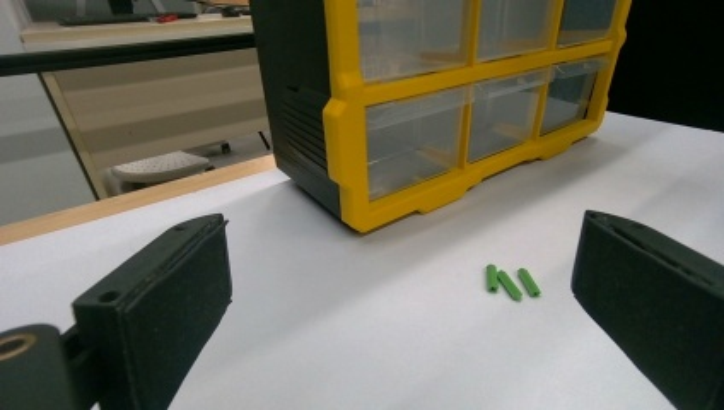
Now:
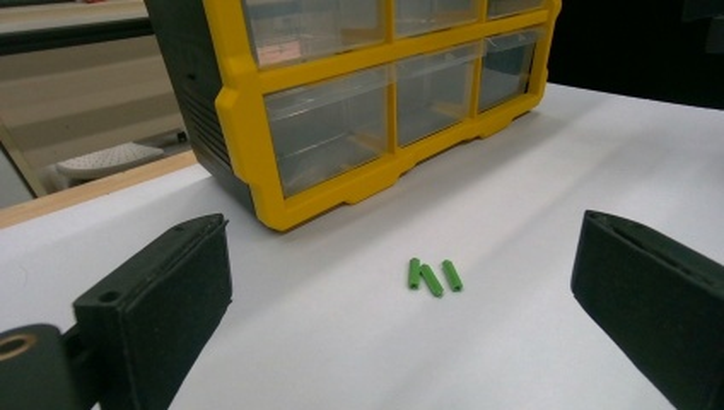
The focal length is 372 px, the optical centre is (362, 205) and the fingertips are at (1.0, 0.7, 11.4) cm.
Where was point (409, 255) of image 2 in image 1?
[485, 261]
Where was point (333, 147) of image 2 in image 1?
[403, 161]
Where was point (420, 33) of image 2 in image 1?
[496, 58]
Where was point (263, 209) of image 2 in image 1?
[350, 210]
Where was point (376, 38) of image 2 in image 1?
[459, 61]
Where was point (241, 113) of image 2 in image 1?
[346, 122]
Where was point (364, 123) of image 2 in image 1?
[431, 140]
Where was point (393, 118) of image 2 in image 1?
[466, 135]
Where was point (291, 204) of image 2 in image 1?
[373, 208]
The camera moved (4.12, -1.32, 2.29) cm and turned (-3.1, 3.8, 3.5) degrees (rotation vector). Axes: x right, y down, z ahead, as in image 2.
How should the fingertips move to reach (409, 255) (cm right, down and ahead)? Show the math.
In image 1: (485, 261)
Lens distortion: small
Corrected for the turn = (485, 261) rotated by (3.1, -3.8, -3.5) degrees = (460, 233)
Parallax in x = 460 - 409 = 51 px
Pixels from centre = 460 - 362 = 98 px
Depth = (focal length * move right - pixels from centre * move ahead) / parallax = (372 * 4.12 - 98 * 2.29) / 51 = (1532.64 - 224.42) / 51 = 1308.22 / 51 = 25.7 cm
Right of the camera = (x - centre x) * depth / focal length = (409 - 362) * 25.7 / 372 = 3.2 cm
Down from the camera = (y - centre y) * depth / focal length = (255 - 205) * 25.7 / 372 = 3.5 cm
Offset = (right, down, depth) - fingertips = (3.2, 3.5, 25.7) - (1.0, 0.7, 11.4) = (2.2, 2.8, 14.3) cm
Would closing now pinch that exact spot? no
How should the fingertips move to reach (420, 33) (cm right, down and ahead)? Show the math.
In image 1: (496, 58)
Lens distortion: small
Corrected for the turn = (496, 58) rotated by (3.1, -3.8, -3.5) degrees = (462, 30)
Parallax in x = 462 - 420 = 42 px
Pixels from centre = 462 - 362 = 100 px
Depth = (focal length * move right - pixels from centre * move ahead) / parallax = (372 * 4.12 - 100 * 2.29) / 42 = (1532.64 - 229) / 42 = 1303.64 / 42 = 31.0 cm
Right of the camera = (x - centre x) * depth / focal length = (420 - 362) * 31.0 / 372 = 4.8 cm
Down from the camera = (y - centre y) * depth / focal length = (33 - 205) * 31.0 / 372 = -14.3 cm
Offset = (right, down, depth) - fingertips = (4.8, -14.3, 31.0) - (1.0, 0.7, 11.4) = (3.8, -15.0, 19.6) cm
Would closing now pinch that exact spot? no
